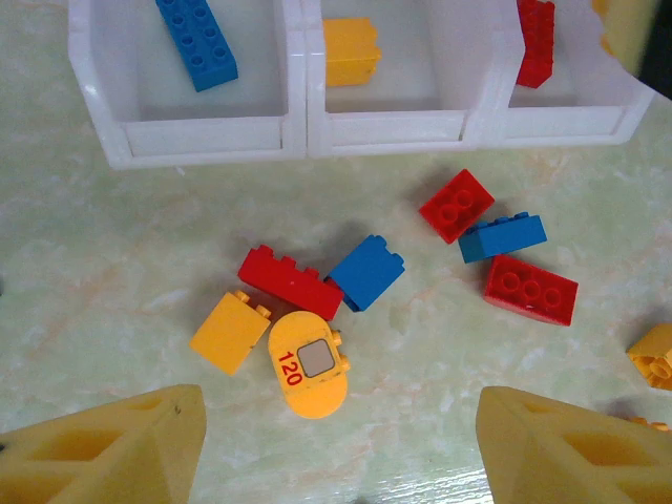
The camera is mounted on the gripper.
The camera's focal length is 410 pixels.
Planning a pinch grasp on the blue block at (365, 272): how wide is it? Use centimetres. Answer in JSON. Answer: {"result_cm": 3.9}
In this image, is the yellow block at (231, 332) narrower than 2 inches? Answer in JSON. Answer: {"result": true}
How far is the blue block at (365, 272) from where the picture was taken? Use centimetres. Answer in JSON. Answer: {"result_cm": 25.8}
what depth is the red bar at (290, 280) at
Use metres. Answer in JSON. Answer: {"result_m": 0.251}
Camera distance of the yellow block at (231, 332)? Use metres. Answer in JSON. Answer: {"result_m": 0.240}
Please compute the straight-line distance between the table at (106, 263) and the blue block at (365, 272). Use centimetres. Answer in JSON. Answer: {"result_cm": 16.8}
